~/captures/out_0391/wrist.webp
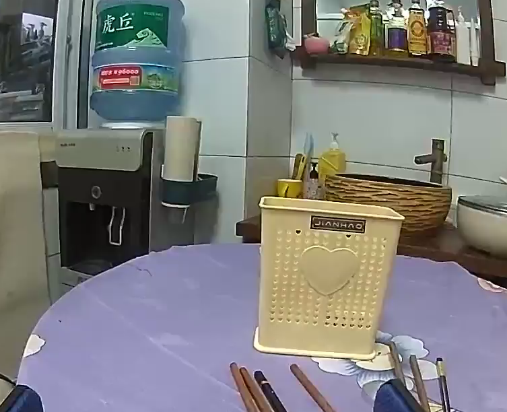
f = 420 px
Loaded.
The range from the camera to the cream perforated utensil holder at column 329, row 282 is 396 millimetres.
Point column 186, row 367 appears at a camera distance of 369 millimetres.
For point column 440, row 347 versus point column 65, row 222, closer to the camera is point column 440, row 347.
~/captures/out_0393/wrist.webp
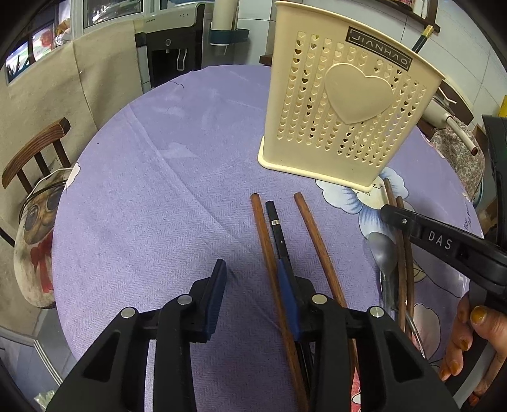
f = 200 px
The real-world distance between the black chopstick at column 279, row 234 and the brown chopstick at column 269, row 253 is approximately 18 millimetres.
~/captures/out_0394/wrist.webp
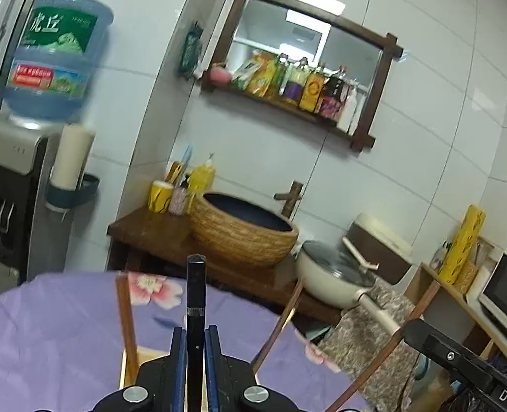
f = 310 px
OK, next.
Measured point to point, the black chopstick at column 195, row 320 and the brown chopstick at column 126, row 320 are 171 millimetres apart.
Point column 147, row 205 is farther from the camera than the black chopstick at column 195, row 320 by 1066 millimetres.
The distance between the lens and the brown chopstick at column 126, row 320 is 243 millimetres.
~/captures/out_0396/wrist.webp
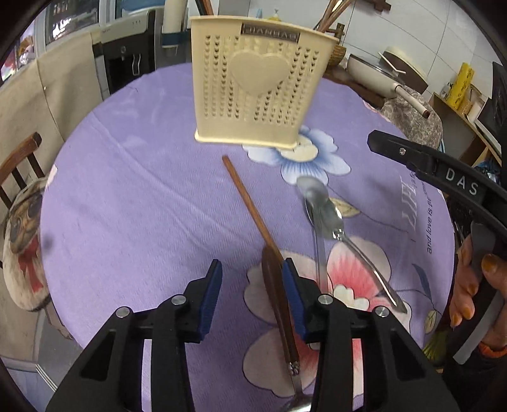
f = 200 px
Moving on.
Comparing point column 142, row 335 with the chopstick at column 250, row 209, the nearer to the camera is point column 142, row 335.
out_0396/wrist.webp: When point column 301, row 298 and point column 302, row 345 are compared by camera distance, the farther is point column 302, row 345.
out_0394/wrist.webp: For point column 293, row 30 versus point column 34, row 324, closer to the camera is point column 34, row 324.
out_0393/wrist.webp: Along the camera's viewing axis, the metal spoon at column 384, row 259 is 137 millimetres out.
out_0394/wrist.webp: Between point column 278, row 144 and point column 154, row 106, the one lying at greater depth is point column 278, row 144.
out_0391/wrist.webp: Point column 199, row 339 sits 427 millimetres from the camera.
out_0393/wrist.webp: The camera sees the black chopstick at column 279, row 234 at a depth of 146 millimetres.
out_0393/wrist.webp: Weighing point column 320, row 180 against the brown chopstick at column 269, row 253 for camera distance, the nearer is the brown chopstick at column 269, row 253.
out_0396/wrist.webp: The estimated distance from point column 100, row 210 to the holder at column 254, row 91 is 199 millimetres.
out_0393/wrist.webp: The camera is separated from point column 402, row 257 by 133 millimetres.
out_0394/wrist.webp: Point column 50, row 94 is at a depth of 665 millimetres.
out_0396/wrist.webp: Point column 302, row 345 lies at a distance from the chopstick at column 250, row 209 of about 123 millimetres.
